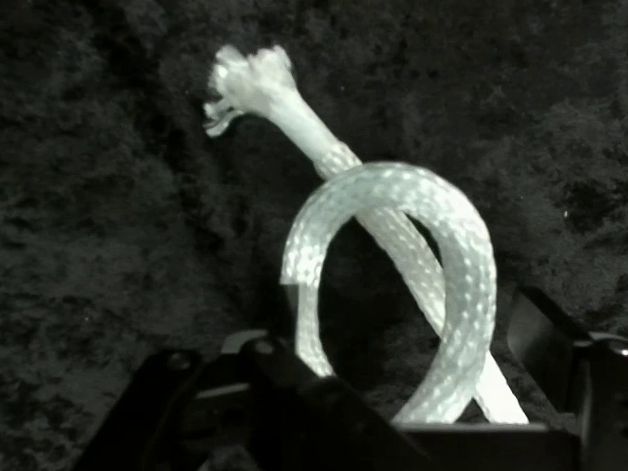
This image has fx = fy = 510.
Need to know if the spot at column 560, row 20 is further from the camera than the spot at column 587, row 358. yep
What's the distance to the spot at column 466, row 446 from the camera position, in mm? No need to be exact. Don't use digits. ninety-one millimetres
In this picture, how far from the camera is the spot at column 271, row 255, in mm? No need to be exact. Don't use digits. one hundred seventy-five millimetres
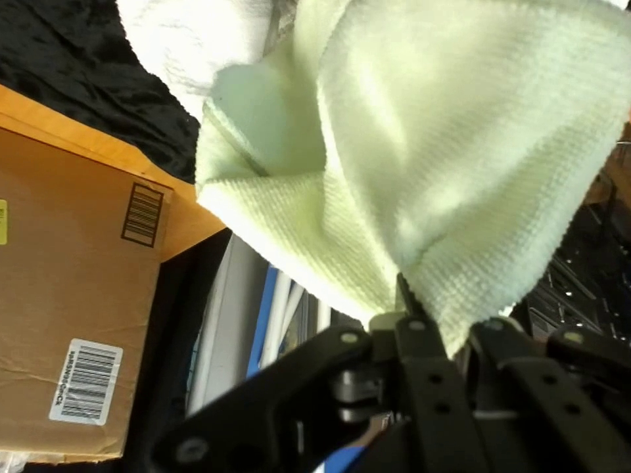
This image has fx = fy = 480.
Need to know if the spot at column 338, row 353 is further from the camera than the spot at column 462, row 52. nope
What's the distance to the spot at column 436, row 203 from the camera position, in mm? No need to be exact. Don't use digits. one hundred fifty-three millimetres
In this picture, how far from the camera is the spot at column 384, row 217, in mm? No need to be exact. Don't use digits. one hundred sixty-four millimetres
